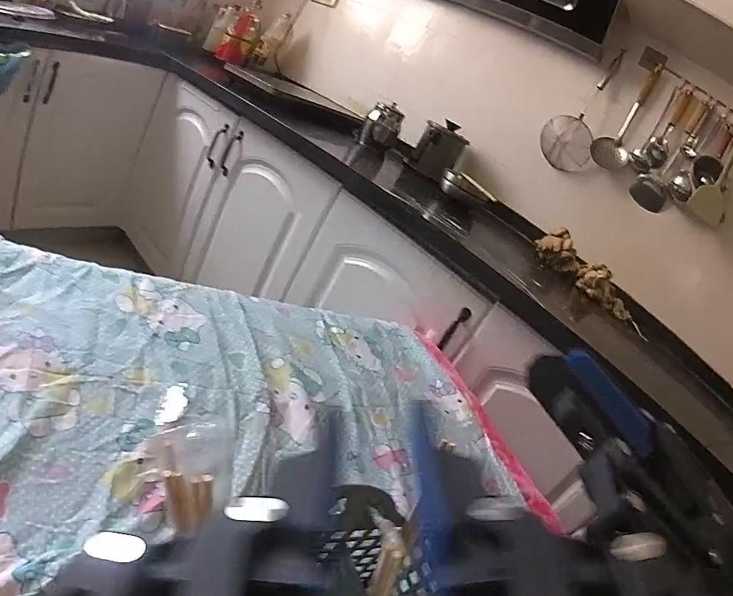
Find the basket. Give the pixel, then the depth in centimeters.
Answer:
(362, 549), 26.4 centimeters

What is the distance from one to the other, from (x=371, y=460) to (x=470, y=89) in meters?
1.204

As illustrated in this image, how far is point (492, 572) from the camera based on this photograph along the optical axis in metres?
0.074

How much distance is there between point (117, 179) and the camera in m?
1.374

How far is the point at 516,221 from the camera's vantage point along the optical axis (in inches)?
49.60

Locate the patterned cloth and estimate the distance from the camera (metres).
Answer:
[16, 391], 0.323 metres

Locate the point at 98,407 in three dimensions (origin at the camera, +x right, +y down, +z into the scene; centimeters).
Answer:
(-24.6, 9.8, 36.7)

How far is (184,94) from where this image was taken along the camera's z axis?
1.221m

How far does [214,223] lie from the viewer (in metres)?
1.187

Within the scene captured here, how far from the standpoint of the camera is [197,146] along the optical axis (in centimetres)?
119.5

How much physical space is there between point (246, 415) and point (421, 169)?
962 millimetres

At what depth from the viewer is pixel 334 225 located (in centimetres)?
95.1

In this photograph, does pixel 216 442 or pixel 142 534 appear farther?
pixel 216 442

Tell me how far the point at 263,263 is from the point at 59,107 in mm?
802

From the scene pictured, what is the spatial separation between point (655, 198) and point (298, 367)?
1.043 m

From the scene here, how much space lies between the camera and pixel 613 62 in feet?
3.468

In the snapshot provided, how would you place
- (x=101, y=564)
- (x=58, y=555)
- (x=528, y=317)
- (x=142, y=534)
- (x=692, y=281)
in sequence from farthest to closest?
1. (x=692, y=281)
2. (x=528, y=317)
3. (x=142, y=534)
4. (x=58, y=555)
5. (x=101, y=564)

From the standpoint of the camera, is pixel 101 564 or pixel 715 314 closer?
pixel 101 564

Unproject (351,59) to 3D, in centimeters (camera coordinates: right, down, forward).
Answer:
(-5.6, -87.5, 154.3)
